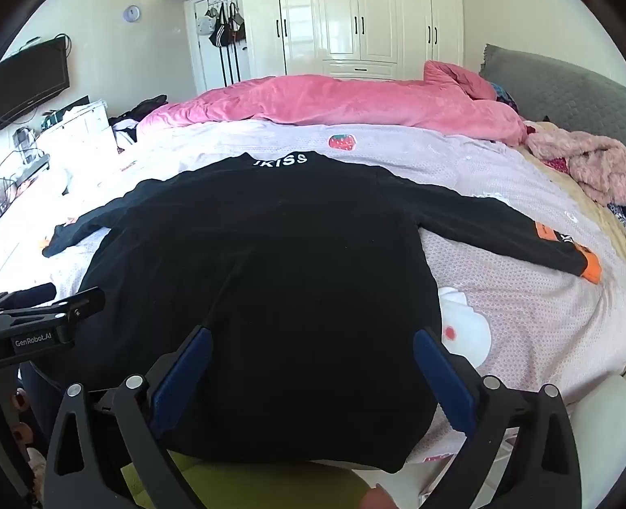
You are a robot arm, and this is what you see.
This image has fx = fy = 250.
Query: If you measured straight from the point at (x=318, y=384) to the point at (x=155, y=167) with a ruler, what would you get? Roughly is fine.
Result: 58 centimetres.
Query: how far away is the point at (x=367, y=364) from the camera in this shot
Roughly is fine.
Result: 16 centimetres.
Query: What distance separates the point at (x=225, y=407) from the point at (x=367, y=364)? Roughly is fine.
Result: 10 centimetres.
